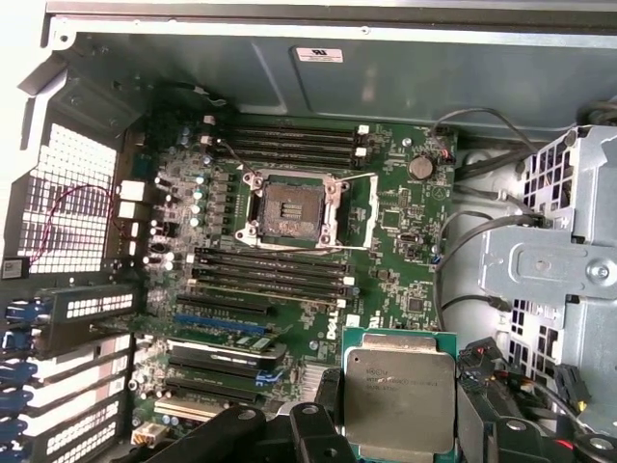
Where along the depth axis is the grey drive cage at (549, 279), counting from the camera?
0.257 m
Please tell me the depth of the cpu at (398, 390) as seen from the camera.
0.143 m
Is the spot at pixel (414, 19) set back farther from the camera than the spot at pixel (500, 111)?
no
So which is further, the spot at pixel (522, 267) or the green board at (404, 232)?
the green board at (404, 232)
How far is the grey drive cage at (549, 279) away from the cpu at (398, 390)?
0.176 m
